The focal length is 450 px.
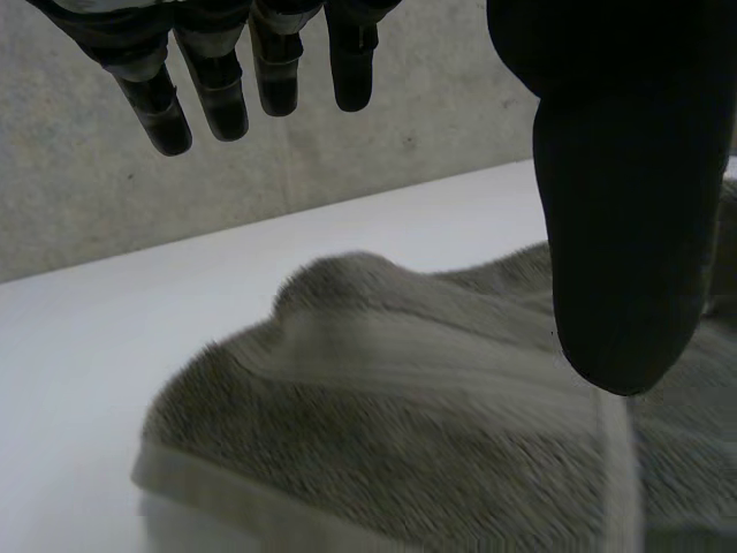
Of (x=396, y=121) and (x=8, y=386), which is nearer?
(x=8, y=386)

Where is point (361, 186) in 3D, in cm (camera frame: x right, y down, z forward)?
(-1.4, -15.3, 73.3)

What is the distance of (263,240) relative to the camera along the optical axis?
61.4 centimetres

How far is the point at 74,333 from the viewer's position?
43.4 cm

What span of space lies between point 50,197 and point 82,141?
83 millimetres

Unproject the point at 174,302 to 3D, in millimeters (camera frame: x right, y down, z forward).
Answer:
(-205, 23, 474)

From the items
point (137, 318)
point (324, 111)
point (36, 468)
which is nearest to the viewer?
point (36, 468)

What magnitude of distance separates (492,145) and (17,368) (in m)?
0.747

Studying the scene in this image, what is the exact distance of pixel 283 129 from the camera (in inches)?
25.70

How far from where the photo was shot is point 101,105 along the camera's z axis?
553 millimetres

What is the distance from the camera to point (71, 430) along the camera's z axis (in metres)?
0.314

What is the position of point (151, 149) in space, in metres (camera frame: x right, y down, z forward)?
(-0.288, -0.173, 0.593)

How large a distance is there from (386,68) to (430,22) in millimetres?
99

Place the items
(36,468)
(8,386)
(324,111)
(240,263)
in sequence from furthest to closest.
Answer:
(324,111) > (240,263) > (8,386) > (36,468)

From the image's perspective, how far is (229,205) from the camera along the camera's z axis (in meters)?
0.658

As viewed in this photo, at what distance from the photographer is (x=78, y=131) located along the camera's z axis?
0.553 m

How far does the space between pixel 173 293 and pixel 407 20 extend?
51.8 centimetres

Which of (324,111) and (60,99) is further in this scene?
(324,111)

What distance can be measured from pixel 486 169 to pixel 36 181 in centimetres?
68.3

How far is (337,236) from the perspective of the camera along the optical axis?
59.6 centimetres

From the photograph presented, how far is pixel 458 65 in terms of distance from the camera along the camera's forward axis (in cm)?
73.2

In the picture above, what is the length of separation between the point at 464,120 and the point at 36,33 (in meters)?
0.600

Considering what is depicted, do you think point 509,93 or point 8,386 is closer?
point 8,386
